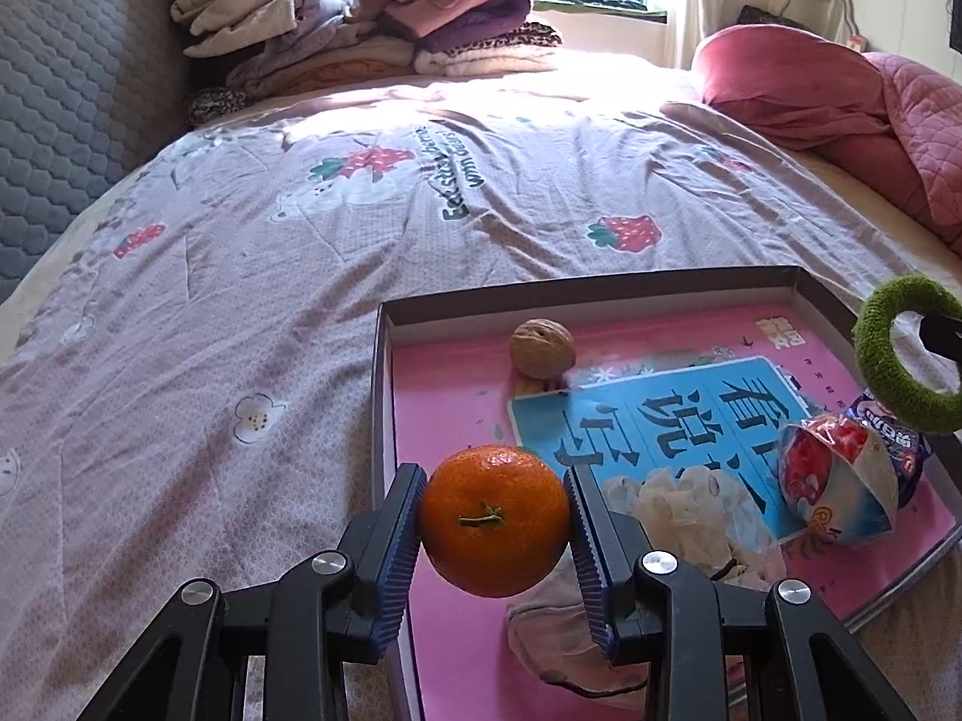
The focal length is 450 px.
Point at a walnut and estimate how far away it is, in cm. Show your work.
Pixel: (541, 345)
Endpoints: (511, 337), (573, 367)
Size in pixels = sqrt((573 - 511)^2 + (367 - 337)^2) = 69 px
Actual size: about 3.6 cm
Distance = focal length * actual size / size in pixels = 450 * 3.6 / 69 = 23.5 cm
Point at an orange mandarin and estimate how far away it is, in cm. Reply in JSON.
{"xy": [494, 519], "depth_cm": 9.6}
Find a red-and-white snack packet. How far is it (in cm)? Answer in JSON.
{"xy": [836, 486], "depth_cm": 14.0}
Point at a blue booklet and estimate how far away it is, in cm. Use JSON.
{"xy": [653, 413], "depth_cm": 22.2}
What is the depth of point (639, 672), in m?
0.114
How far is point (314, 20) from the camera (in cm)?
81.8
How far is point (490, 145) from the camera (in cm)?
48.8
